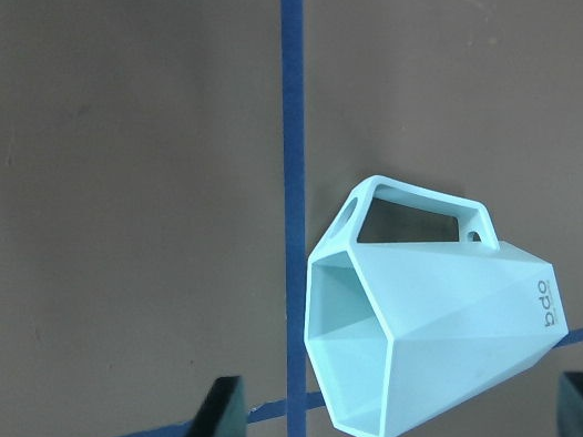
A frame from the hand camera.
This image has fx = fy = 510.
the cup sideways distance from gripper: Right 16 mm.
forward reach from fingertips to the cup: 39 mm.
